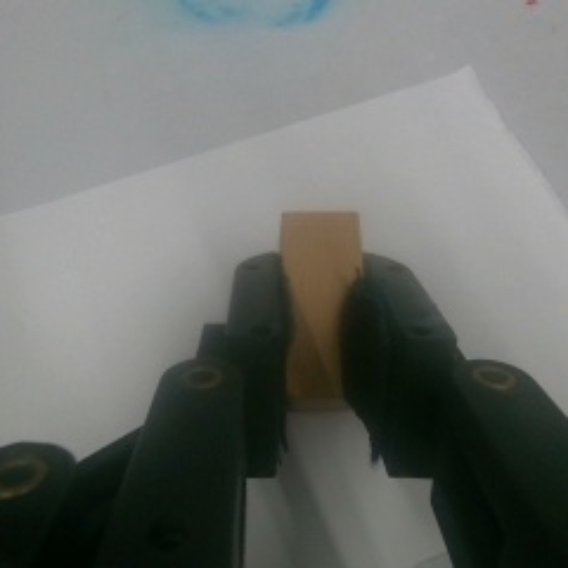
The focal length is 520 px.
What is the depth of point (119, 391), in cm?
10.6
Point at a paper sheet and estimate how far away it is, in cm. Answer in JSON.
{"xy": [65, 292], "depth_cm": 11.3}
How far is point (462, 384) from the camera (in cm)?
6.9
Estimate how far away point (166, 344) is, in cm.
11.1
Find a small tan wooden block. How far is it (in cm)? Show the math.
Pixel: (320, 235)
Endpoints: (320, 214), (320, 408)
Size in pixels = 408 - 214 = 194 px
Physical size ≈ 3.5 cm
Depth = focal length * physical size / size in pixels = 520 * 3.5 / 194 = 9.4 cm
